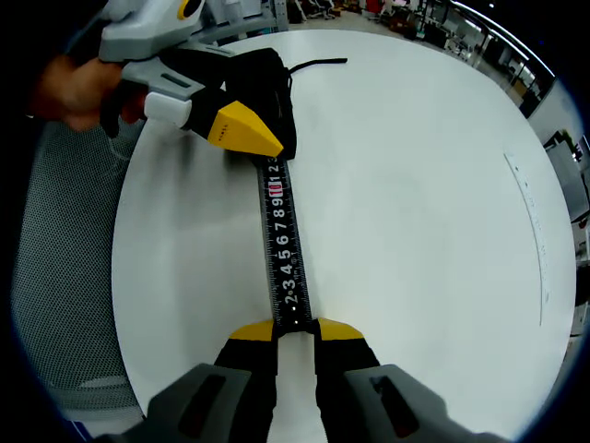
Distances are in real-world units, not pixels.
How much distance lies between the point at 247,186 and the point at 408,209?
0.14 m

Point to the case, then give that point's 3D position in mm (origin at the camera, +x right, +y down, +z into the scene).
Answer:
(269, 89), at (-18, -92, 104)

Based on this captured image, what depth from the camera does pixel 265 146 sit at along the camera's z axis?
0.378 ft

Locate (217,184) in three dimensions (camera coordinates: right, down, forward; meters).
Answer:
(-0.071, -0.040, 0.160)

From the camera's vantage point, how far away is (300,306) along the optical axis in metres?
0.11

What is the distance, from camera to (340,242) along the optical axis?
0.454 ft

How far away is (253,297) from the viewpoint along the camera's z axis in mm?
130

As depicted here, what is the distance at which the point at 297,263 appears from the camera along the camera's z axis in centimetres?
12.0

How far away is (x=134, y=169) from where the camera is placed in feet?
0.59

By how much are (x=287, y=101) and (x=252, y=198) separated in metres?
0.08

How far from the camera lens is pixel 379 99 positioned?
185 millimetres

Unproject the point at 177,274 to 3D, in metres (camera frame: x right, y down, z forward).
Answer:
(-0.100, 0.038, 0.138)

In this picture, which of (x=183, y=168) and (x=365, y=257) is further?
(x=183, y=168)

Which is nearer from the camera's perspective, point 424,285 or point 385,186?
point 424,285

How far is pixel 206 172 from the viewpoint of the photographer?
6.49 inches

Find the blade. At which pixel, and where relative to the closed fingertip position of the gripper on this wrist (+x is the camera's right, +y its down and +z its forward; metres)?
(281, 241), offset (-0.014, -0.054, -0.001)

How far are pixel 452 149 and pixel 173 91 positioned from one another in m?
0.27

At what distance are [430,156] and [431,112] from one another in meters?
0.10
